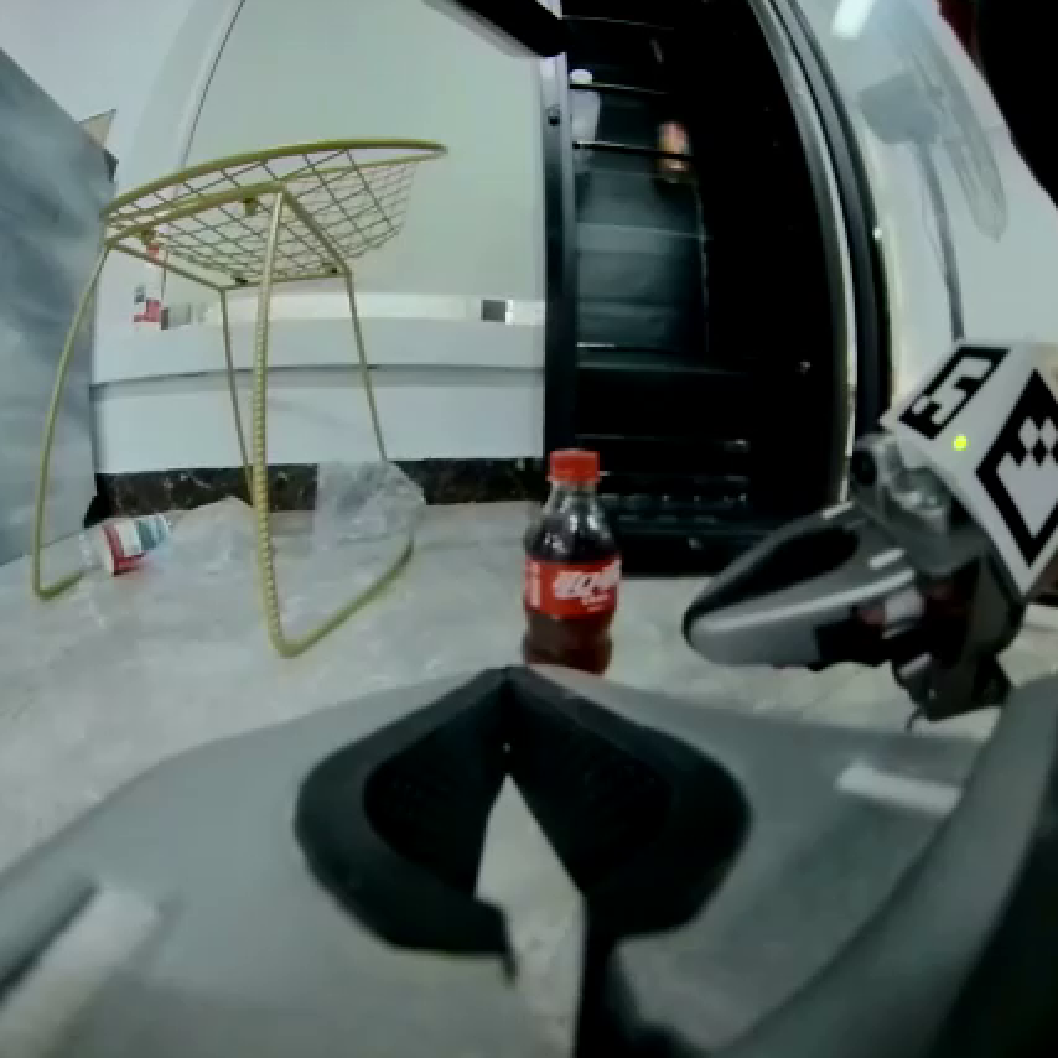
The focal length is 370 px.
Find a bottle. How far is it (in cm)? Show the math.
Pixel: (571, 553)
Opposite edges: (525, 559), (617, 561)
Size in pixels = sqrt((617 - 525)**2 + (561 - 559)**2) = 92 px
Actual size ~ 5.3 cm
Distance from the camera = focal length * actual size / size in pixels = 370 * 5.3 / 92 = 21.3 cm
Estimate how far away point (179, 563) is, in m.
0.385
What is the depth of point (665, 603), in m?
0.346
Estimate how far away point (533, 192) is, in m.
0.916
